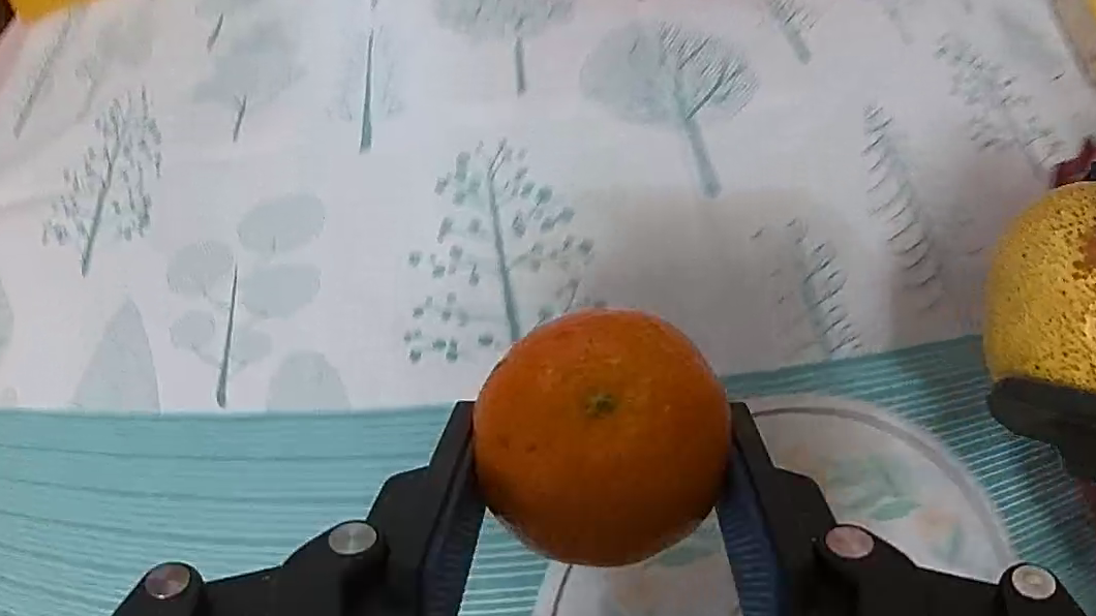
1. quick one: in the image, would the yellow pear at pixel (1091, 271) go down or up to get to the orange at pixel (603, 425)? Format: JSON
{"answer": "down"}
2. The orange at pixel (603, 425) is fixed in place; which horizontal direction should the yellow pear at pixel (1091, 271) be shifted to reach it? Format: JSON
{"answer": "left"}
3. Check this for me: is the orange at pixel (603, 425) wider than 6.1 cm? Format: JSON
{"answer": false}
